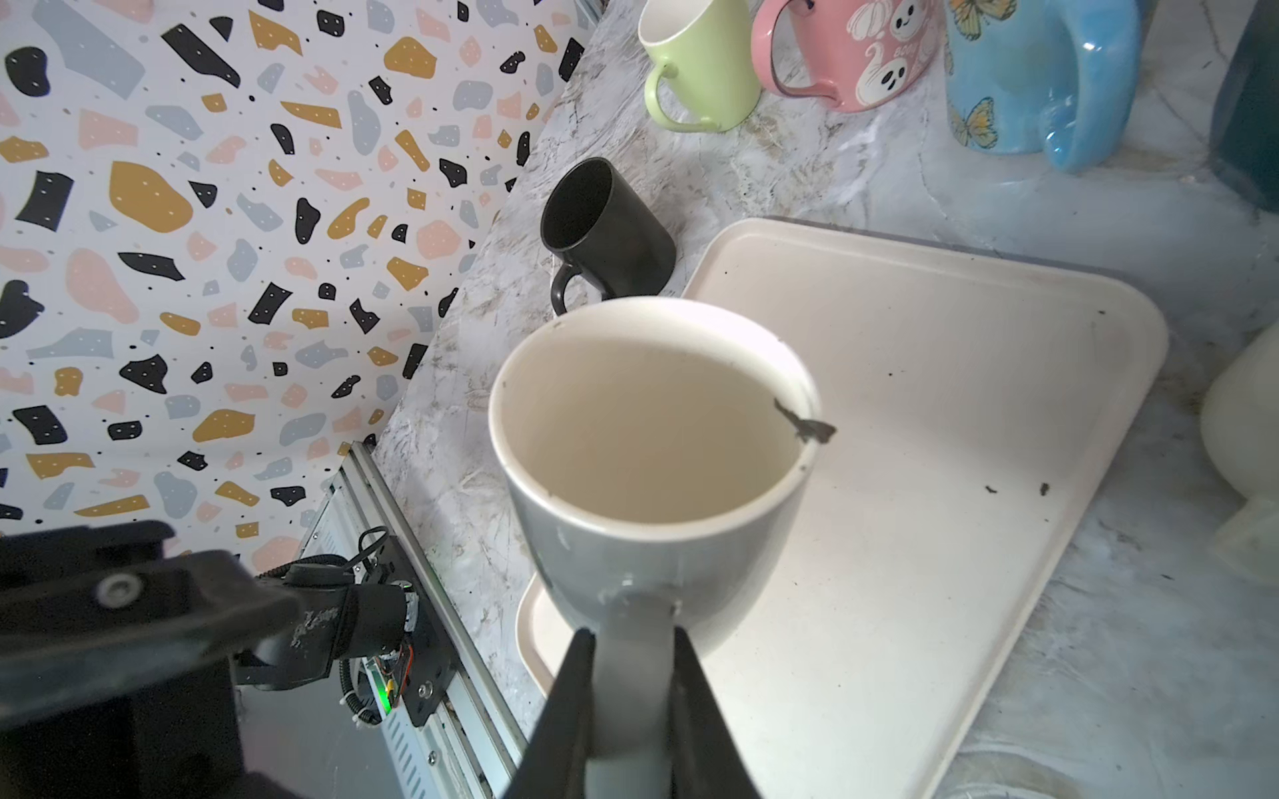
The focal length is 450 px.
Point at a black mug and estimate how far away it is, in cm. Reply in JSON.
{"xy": [601, 228], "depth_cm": 34.4}
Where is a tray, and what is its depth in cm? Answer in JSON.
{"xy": [983, 367], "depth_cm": 24.8}
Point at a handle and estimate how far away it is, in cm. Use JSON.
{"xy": [1081, 123], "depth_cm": 20.1}
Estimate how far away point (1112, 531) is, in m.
0.20
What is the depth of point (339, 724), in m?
0.49
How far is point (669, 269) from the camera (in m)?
0.41
